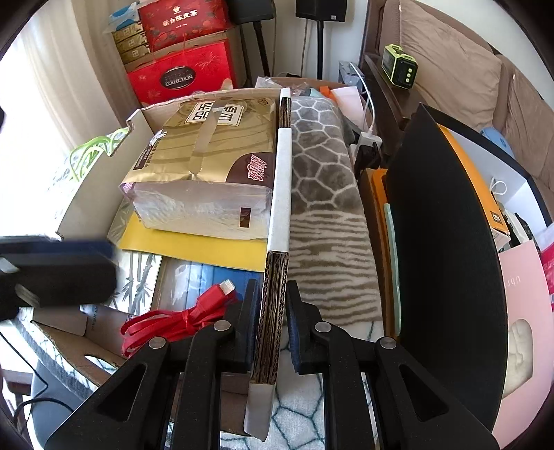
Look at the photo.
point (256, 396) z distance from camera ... 2.5 inches.
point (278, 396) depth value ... 4.1 inches.
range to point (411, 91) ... 13.6 inches.
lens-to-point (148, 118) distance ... 7.7 inches.
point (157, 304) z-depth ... 4.9 inches.
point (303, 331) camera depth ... 2.9 inches.
